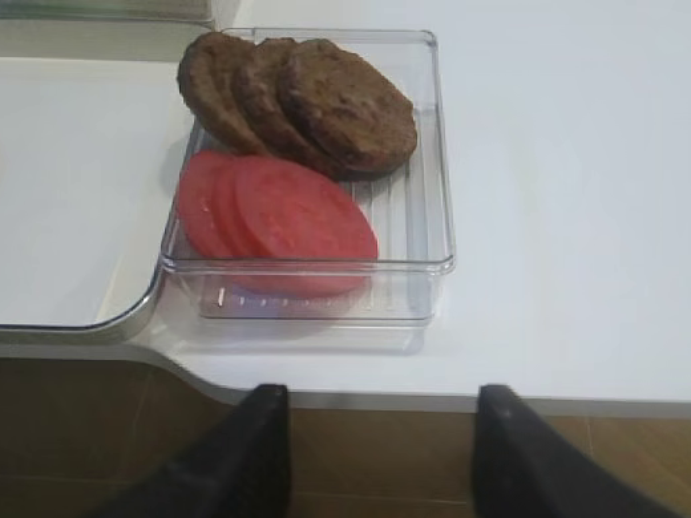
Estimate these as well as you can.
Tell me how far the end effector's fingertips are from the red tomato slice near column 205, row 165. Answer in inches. 9.2 inches
